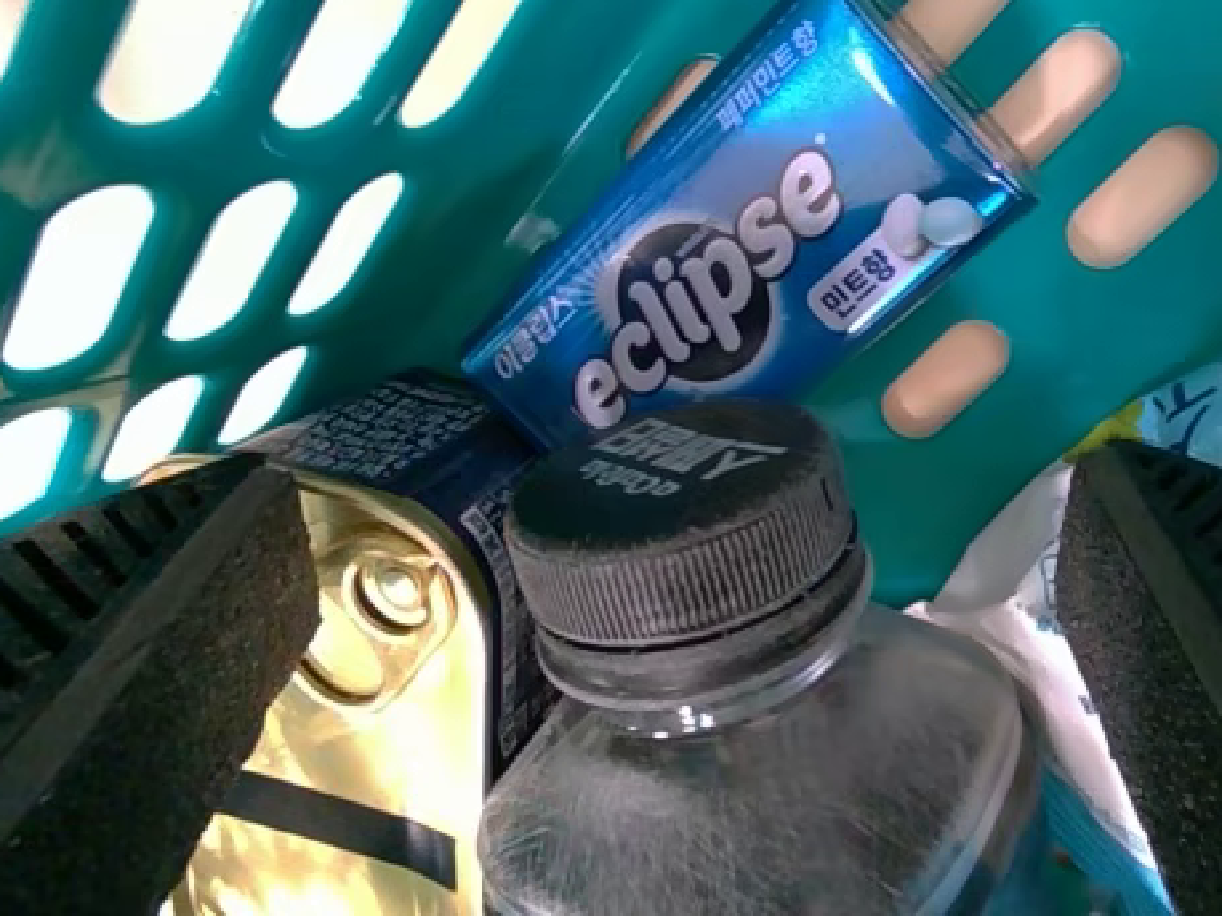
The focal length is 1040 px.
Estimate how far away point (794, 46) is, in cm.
12.0
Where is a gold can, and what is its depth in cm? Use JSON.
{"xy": [328, 896], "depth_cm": 15.6}
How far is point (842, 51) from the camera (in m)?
0.119
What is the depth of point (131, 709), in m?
0.081
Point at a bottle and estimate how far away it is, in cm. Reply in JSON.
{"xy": [768, 832], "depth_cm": 11.0}
